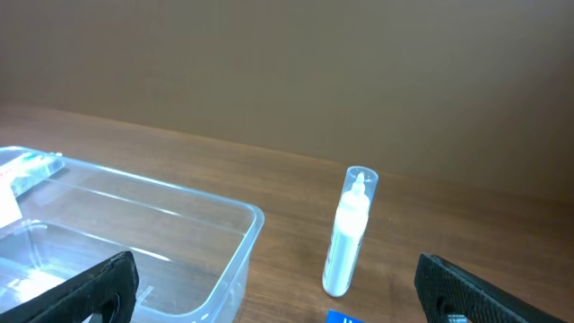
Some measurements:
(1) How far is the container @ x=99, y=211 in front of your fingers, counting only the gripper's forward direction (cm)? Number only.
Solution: 25.3
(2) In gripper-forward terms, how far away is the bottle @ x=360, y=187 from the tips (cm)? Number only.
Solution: 16.4
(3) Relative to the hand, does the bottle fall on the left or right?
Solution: right
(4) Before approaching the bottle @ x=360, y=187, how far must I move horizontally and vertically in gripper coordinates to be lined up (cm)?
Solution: right by 6.9; down by 6.3
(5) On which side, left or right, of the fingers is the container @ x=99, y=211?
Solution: left
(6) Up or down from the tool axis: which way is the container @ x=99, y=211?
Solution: down
